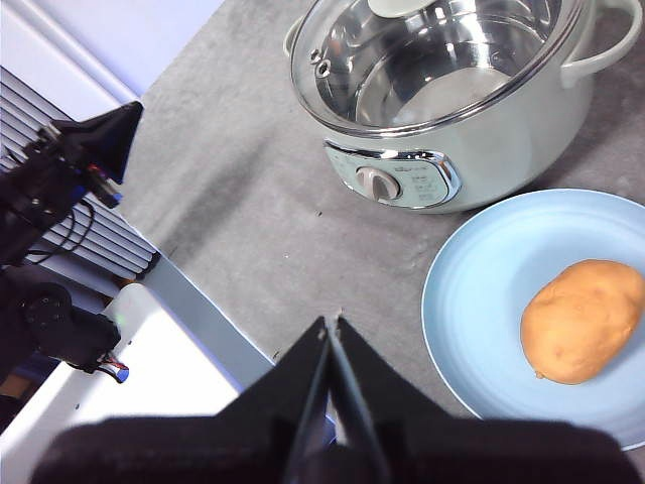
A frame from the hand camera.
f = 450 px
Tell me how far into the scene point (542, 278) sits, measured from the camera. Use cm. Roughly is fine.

37 centimeters.

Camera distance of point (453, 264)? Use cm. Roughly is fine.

40 centimeters.

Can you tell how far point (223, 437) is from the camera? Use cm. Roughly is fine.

5 centimeters.

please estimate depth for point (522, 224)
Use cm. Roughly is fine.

39 centimeters.

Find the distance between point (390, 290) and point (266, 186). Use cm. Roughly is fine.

22 centimeters.

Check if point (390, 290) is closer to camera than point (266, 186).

Yes.

